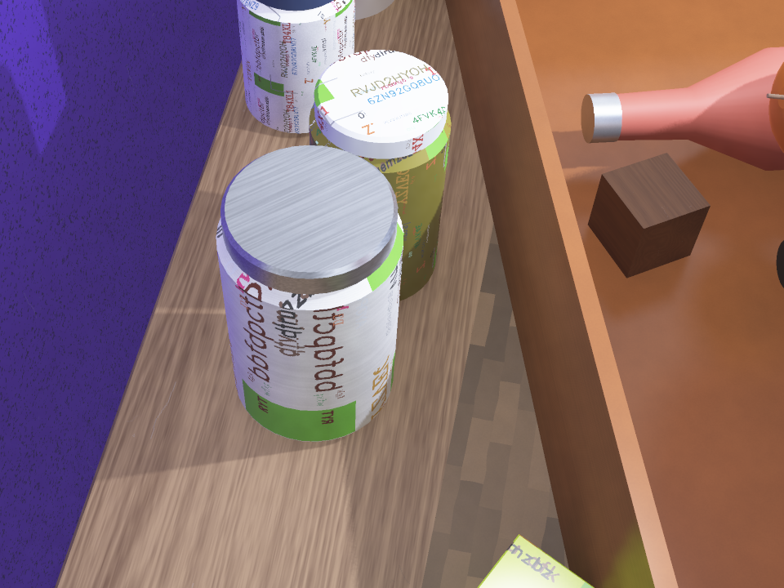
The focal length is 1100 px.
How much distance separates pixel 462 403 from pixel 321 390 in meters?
0.097

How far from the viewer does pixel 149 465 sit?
1.859ft

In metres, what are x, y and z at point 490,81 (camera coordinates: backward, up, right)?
(-0.658, 0.127, 0.059)

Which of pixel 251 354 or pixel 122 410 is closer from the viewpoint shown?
pixel 251 354

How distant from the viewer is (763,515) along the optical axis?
560mm

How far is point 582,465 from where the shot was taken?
504 mm

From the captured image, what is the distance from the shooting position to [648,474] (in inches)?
22.52

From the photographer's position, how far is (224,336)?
61.7cm

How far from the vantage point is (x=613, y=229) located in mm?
646

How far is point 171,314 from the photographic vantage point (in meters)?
0.625

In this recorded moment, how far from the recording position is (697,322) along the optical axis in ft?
2.074

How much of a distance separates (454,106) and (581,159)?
0.094 meters

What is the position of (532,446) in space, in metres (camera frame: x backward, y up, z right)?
(-0.582, -0.081, 0.074)

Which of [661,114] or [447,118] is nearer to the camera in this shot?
[447,118]

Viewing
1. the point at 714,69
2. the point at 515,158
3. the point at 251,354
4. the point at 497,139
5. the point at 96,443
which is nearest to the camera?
the point at 251,354

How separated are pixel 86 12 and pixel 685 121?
608 mm

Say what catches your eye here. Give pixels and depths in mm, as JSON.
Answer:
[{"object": "block", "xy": [648, 214], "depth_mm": 621}]

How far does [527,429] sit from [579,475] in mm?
80
